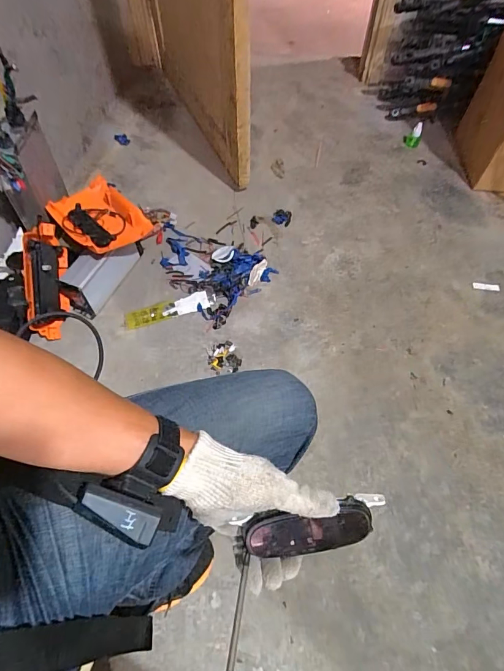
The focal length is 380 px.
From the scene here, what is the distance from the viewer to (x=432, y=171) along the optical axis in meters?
1.384

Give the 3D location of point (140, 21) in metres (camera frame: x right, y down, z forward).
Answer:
(-0.455, -1.286, 1.576)

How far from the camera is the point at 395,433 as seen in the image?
0.853m

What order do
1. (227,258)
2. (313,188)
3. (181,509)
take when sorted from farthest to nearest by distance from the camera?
(313,188) > (227,258) > (181,509)

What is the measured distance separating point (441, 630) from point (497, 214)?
1.161 m

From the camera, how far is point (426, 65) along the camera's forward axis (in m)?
1.466

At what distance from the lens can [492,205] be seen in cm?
126.9

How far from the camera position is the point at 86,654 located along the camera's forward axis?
1.045 feet

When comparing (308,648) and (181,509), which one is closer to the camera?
(181,509)

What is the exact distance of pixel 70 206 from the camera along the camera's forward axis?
1.023 meters

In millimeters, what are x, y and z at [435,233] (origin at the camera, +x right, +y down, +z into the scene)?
(573, -319, 1202)

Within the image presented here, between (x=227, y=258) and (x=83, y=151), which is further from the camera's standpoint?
(x=83, y=151)

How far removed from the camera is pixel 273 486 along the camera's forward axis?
0.349 meters

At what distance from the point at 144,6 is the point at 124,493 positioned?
1.865 meters

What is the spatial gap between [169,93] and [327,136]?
77.2cm

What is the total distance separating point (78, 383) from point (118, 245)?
2.351ft

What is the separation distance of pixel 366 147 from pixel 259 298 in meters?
0.883

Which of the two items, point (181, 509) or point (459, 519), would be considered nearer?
point (181, 509)

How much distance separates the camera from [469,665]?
64.2cm

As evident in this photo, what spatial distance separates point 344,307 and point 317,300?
0.073 meters

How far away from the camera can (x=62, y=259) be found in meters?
0.961

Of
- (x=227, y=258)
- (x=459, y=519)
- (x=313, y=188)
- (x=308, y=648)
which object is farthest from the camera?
(x=313, y=188)

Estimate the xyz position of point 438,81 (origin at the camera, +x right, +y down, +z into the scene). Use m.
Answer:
(0.716, -0.981, 1.482)
